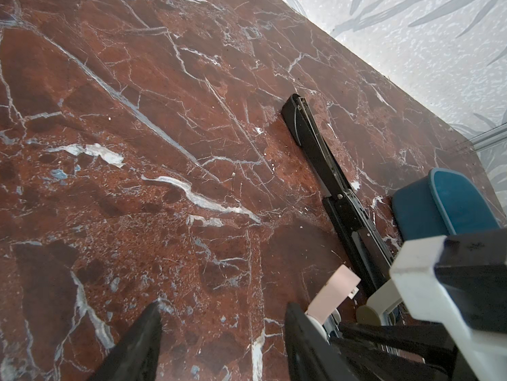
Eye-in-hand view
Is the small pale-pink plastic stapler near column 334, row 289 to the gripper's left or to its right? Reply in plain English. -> Horizontally, the small pale-pink plastic stapler near column 334, row 289 is offset from the gripper to the right.
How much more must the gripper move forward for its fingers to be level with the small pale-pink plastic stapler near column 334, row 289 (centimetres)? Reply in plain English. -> The along-axis distance from the fingertips to the small pale-pink plastic stapler near column 334, row 289 works out to 6.2 cm.
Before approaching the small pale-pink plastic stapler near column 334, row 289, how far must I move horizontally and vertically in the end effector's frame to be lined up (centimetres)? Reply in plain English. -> In the gripper's frame, pointing the fingers straight at the small pale-pink plastic stapler near column 334, row 289 calls for a shift of 8.9 cm to the right and 5.9 cm down.
